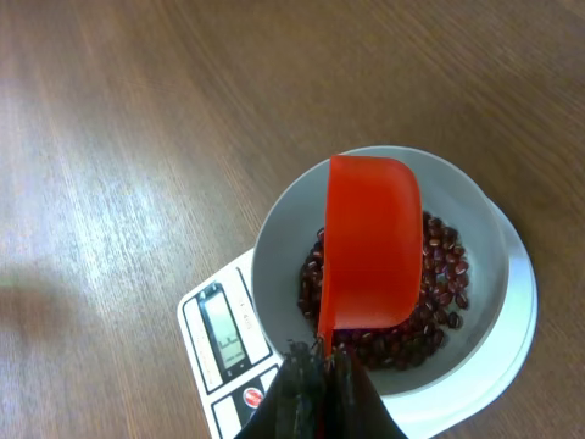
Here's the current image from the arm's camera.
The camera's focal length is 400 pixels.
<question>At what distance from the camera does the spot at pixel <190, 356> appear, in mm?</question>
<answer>281 mm</answer>
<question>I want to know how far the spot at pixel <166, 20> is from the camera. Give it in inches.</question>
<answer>18.7 in</answer>
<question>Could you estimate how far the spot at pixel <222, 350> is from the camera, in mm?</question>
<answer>269 mm</answer>
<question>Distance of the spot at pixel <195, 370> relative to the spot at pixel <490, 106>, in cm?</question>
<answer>28.0 cm</answer>
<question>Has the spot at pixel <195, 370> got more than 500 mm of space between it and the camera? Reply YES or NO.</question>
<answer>NO</answer>
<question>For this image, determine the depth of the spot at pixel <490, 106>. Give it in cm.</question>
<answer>27.6 cm</answer>
